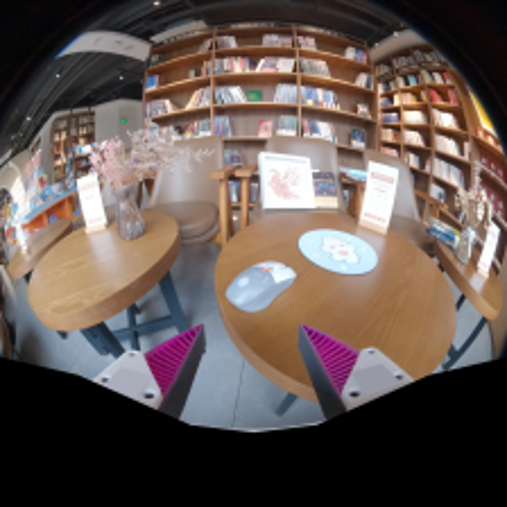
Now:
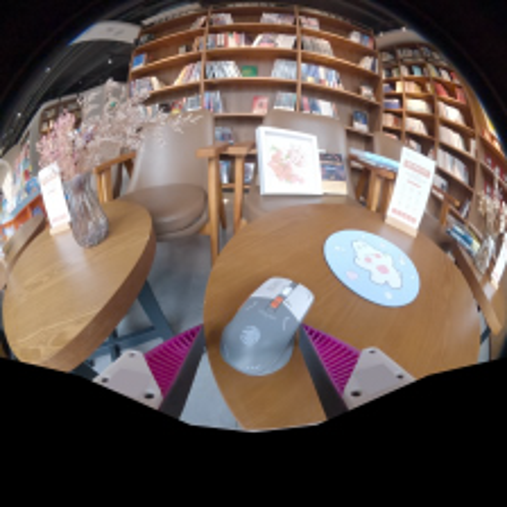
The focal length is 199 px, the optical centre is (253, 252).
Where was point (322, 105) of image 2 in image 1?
[321, 126]
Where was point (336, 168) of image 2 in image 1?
[328, 185]
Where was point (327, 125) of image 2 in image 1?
[320, 147]
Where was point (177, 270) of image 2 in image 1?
[191, 276]
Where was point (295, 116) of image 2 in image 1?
[292, 141]
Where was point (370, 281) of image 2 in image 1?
[329, 259]
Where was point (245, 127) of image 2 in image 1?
[252, 150]
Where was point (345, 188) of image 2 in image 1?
[336, 202]
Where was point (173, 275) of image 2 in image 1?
[187, 279]
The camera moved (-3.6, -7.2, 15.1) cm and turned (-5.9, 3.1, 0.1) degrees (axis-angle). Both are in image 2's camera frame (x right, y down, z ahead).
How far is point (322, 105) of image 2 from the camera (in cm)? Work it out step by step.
In image 1: (321, 126)
Lens distortion: too large to triangulate
Depth ≈ 132.7 cm
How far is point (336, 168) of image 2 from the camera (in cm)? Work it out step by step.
In image 1: (328, 185)
Lens distortion: too large to triangulate
Depth ≈ 83.4 cm
